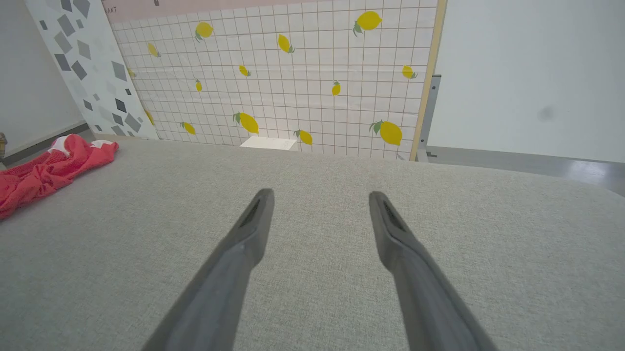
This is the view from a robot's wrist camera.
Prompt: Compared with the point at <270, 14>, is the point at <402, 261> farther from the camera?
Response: no

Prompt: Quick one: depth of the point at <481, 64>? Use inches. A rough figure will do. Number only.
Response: 32

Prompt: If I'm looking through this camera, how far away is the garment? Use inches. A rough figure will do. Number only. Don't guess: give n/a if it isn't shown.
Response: 15

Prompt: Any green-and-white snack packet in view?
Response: no

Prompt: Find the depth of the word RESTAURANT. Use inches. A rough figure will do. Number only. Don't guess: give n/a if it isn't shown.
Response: n/a

